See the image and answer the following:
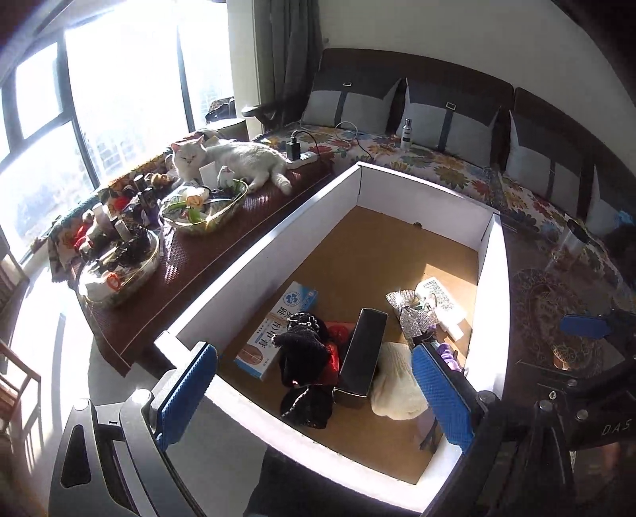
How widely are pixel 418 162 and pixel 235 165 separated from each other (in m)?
0.750

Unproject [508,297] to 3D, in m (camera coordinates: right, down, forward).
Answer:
(0.230, 0.024, 0.217)

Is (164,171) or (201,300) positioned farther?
(164,171)

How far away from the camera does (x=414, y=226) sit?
45.1cm

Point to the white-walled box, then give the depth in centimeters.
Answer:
[487,274], 30.7 centimeters

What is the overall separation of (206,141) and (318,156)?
568 mm

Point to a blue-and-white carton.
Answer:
[278,327]

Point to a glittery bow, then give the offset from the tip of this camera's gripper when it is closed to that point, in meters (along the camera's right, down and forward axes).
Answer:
[409,312], offset (0.112, 0.006, 0.131)

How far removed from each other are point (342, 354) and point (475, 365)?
16.1 centimetres

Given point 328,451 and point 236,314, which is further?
point 236,314

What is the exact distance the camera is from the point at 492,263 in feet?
0.965

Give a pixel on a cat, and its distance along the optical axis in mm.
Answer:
(238, 158), 723 mm

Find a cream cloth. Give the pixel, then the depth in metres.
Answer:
(395, 391), 0.209 metres

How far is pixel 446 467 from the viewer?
0.138m

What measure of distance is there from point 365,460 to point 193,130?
350.5 cm

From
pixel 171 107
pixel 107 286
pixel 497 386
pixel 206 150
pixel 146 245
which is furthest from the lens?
pixel 171 107

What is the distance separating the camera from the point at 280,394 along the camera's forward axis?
244mm

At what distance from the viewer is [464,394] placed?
6.2cm

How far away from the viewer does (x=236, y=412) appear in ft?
0.494

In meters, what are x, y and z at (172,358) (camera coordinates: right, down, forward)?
(-0.118, 0.070, 0.176)

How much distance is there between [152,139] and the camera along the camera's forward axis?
2128 mm

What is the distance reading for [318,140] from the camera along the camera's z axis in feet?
3.552

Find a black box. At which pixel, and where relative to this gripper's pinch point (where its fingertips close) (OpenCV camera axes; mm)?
(361, 358), offset (48, 43, 91)
